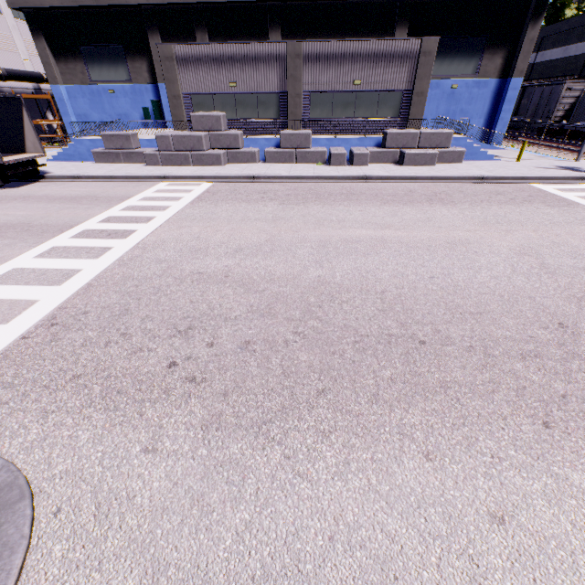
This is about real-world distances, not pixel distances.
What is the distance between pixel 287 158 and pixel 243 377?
57.3ft

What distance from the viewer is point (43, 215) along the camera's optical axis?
11.2m

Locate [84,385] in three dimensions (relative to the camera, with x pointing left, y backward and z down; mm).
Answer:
(3085, -4340, 1377)

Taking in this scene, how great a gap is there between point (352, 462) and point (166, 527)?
6.62ft

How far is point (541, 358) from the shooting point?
4703 mm

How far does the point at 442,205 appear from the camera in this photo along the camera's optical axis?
11.8 meters

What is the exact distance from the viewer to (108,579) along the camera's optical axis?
2551mm

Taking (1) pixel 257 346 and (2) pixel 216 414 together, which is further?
(1) pixel 257 346

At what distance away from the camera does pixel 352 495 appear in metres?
3.08

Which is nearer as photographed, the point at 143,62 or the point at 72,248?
the point at 72,248

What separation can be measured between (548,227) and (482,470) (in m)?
9.89

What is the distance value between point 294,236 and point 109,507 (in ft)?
25.0

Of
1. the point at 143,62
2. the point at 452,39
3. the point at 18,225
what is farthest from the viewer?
the point at 143,62

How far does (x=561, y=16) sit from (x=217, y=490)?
60659 mm

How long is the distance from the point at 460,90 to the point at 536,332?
28.8 m

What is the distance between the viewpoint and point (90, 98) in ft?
89.1

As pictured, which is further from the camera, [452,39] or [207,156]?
[452,39]

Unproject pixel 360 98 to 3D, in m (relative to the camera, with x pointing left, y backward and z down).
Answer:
(-4.47, -19.20, -12.75)

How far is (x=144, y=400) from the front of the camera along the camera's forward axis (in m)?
4.10

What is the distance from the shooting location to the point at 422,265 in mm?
7449

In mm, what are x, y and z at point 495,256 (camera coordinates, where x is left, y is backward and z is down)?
(-5459, -7852, -969)

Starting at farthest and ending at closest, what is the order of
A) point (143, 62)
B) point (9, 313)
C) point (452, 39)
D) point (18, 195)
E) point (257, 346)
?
point (143, 62)
point (452, 39)
point (18, 195)
point (9, 313)
point (257, 346)

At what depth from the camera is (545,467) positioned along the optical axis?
3.30 m
